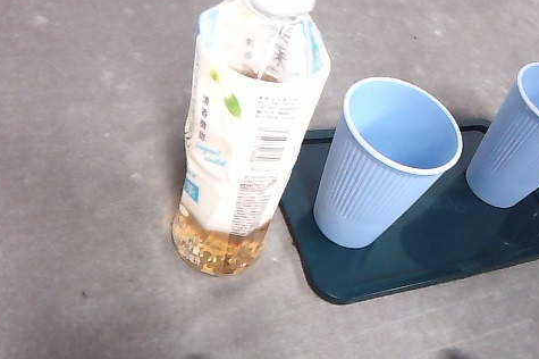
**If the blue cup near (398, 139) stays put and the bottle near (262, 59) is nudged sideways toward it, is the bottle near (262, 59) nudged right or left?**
right

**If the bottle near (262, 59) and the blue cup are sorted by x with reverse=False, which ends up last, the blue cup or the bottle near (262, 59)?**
the blue cup

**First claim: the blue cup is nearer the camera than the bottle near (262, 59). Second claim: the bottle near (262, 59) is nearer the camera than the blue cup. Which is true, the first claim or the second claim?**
the second claim

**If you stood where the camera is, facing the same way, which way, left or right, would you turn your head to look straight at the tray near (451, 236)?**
right

